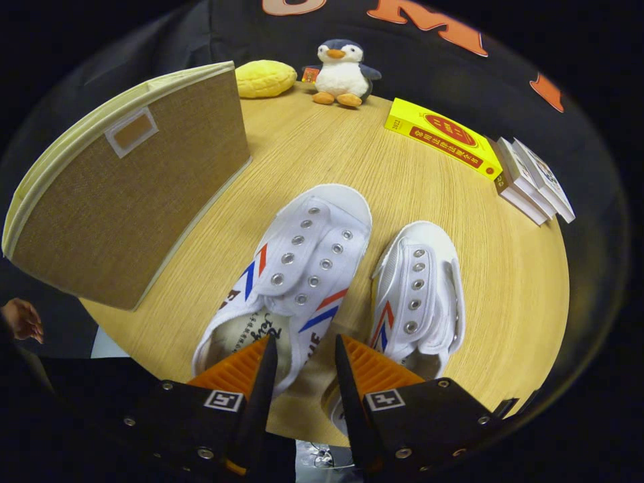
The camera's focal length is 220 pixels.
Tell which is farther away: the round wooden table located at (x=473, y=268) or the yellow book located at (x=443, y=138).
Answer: The yellow book
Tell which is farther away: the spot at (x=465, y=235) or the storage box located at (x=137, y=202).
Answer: The spot at (x=465, y=235)
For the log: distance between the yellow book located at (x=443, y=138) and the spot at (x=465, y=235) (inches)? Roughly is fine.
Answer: 9 inches
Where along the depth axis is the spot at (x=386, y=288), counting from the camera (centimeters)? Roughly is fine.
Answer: 16 centimeters
